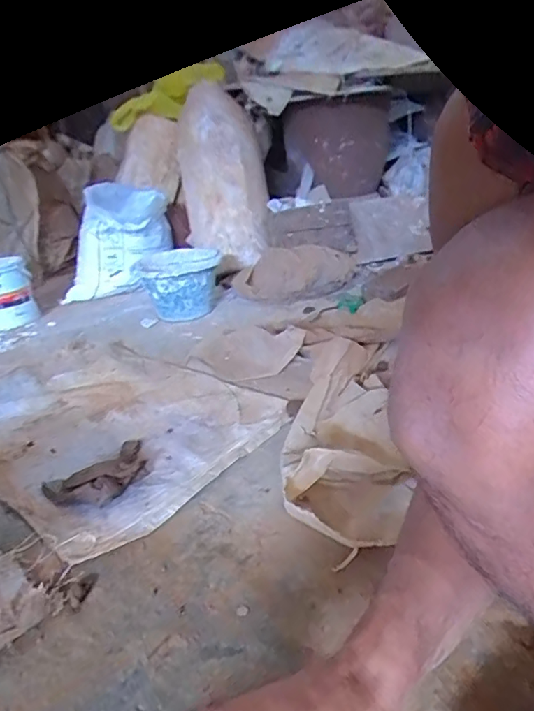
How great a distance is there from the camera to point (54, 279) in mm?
2014

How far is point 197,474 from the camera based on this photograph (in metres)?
0.77

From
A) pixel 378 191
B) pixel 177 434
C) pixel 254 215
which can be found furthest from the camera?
pixel 378 191

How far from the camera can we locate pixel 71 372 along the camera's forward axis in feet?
3.67

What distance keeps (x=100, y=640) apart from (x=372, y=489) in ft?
1.29

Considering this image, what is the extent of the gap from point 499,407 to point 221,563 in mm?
534

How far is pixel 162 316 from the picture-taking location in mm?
1356

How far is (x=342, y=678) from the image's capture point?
0.25 metres

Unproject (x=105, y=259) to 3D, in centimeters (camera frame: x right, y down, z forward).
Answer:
(-52.5, -31.2, 159.5)

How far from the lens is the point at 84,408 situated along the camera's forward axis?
3.181ft

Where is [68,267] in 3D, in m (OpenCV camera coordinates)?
(-0.875, -0.389, 2.164)

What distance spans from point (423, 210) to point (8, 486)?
1.64 meters

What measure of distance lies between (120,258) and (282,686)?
4.980 ft

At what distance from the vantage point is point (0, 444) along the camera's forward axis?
88.2 cm

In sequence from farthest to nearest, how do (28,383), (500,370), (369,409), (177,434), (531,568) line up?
(28,383)
(177,434)
(369,409)
(531,568)
(500,370)

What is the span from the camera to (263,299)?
1449 mm

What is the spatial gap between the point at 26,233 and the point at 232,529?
165.1 cm

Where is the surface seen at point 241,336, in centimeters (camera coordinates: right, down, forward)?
(-6.2, -4.7, 120.1)

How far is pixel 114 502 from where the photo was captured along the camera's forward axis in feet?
2.39

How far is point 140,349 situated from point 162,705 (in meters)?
0.86

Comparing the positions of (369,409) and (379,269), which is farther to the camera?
(379,269)

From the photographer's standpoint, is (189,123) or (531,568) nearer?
(531,568)

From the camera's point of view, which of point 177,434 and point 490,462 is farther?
point 177,434
